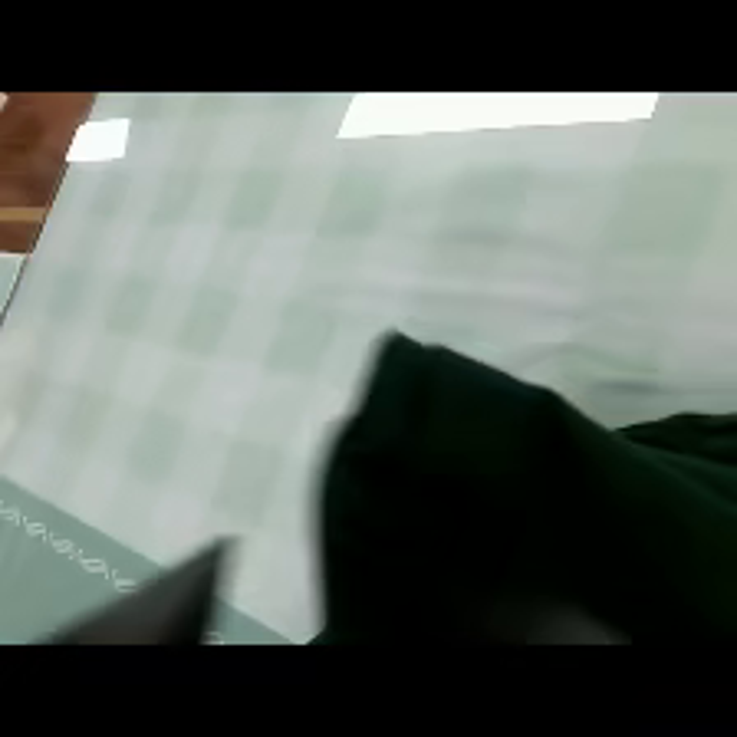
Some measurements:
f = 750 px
The surface at 475,268 and the surface at 528,139 are 6 cm apart.
The vector from the surface at 353,156 to the surface at 521,133 has a length of 9 cm.
Checking the surface at 475,268 against the surface at 353,156, the farther from the camera turns out to be the surface at 353,156.
The surface at 83,294 has a depth from the camera of 52 cm.
